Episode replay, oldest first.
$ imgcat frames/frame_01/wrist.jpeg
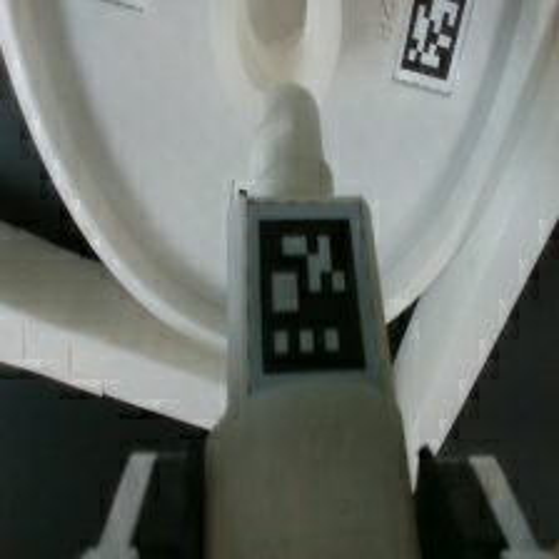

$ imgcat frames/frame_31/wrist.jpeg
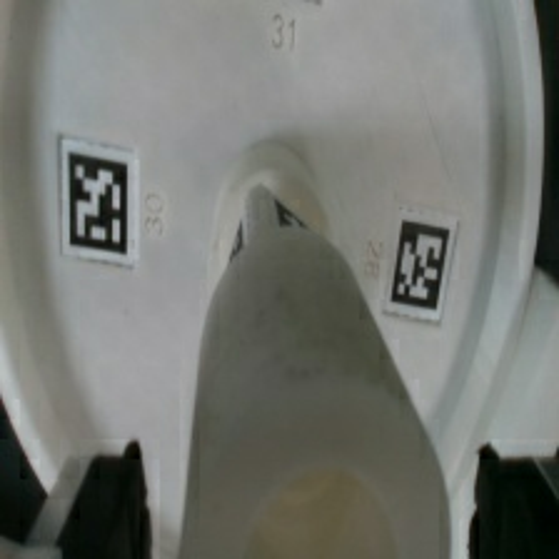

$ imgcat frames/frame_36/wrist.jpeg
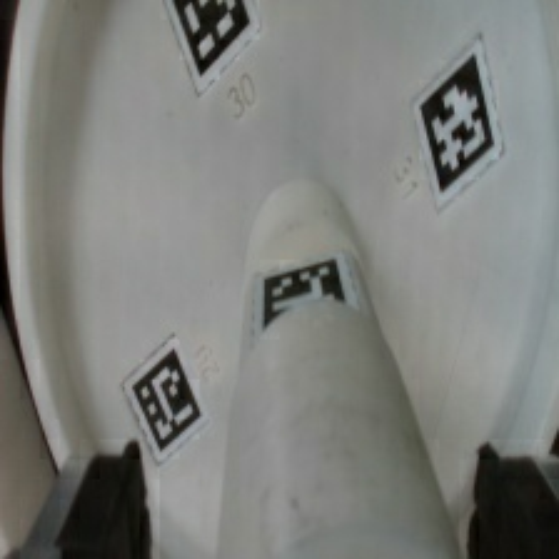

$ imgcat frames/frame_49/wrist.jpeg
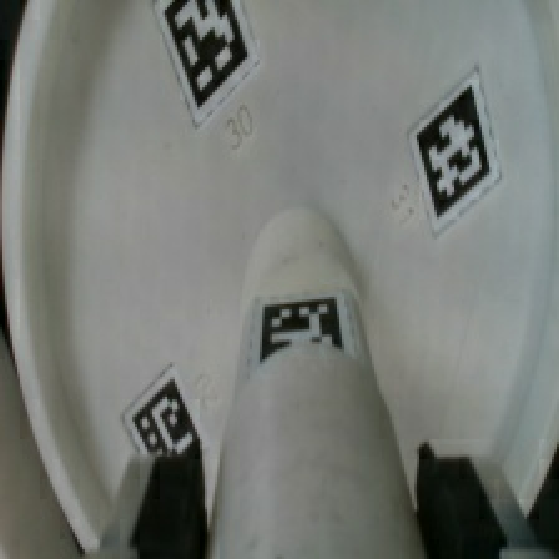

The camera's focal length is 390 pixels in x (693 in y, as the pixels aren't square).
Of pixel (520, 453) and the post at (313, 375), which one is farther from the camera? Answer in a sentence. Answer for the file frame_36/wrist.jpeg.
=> For the post at (313, 375) versus pixel (520, 453), the deeper object is pixel (520, 453).
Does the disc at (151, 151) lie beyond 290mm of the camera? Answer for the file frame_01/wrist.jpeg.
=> No.
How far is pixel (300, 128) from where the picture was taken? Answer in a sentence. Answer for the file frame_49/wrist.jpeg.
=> Relative to the camera, pixel (300, 128) sits at a depth of 137mm.
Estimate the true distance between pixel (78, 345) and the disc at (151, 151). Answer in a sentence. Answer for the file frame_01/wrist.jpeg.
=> The direct distance between pixel (78, 345) and the disc at (151, 151) works out to 60mm.
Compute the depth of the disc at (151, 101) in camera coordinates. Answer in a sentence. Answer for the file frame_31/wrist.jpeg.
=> Looking through the camera, the disc at (151, 101) is about 139mm away.
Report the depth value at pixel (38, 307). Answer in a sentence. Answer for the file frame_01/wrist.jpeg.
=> In camera coordinates, pixel (38, 307) has a depth of 178mm.
